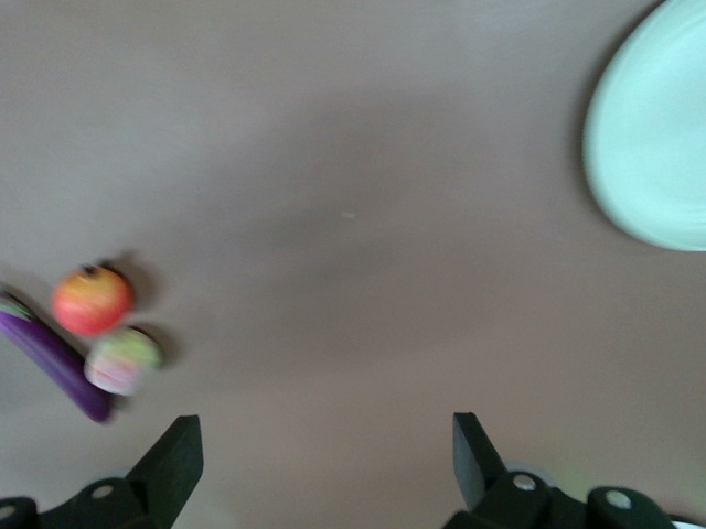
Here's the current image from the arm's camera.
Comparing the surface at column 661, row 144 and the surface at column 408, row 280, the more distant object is the surface at column 408, row 280.
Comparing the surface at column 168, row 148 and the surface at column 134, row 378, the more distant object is the surface at column 134, row 378.
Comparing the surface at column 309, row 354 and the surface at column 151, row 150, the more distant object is the surface at column 309, row 354.
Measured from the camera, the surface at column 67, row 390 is 54cm away.
